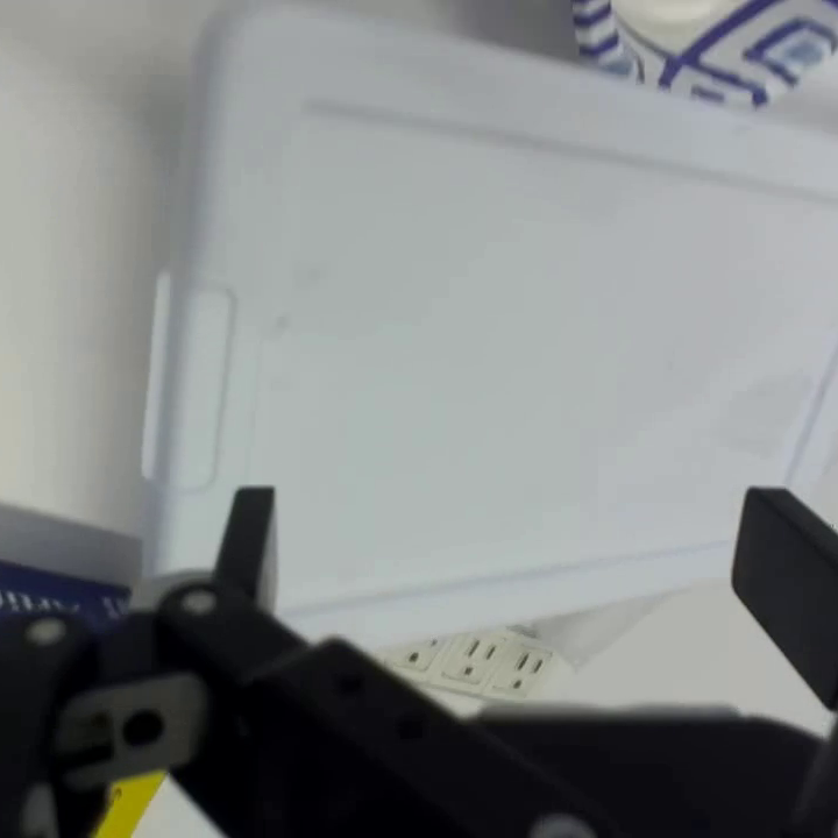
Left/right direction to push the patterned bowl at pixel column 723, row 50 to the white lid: left.
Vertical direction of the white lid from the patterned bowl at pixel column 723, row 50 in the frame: down
